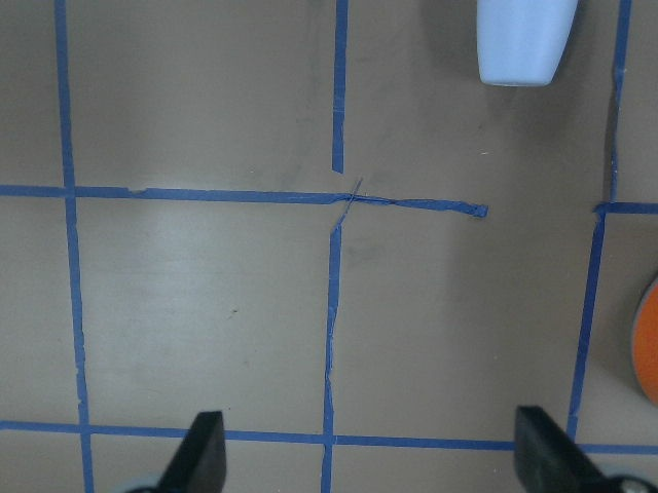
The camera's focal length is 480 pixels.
**Question:** How far from the camera would you say pixel <65, 76> is? A rough figure will do.
**Answer:** 418 mm.

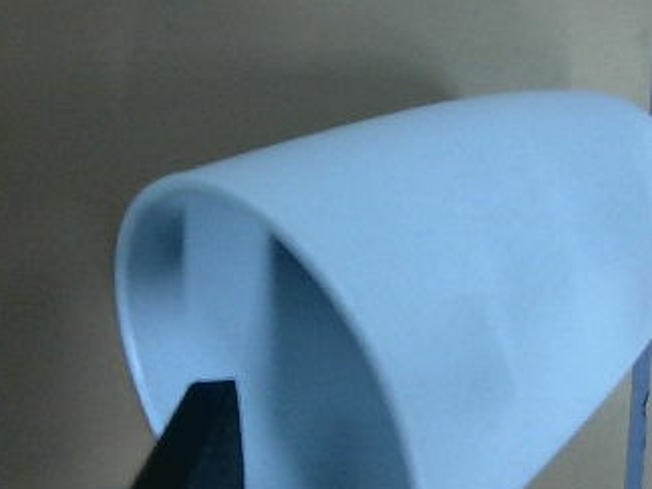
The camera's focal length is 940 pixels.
**Question:** How far from the camera would you say pixel <51, 421> is? A rough figure will do.
**Answer:** 185 mm.

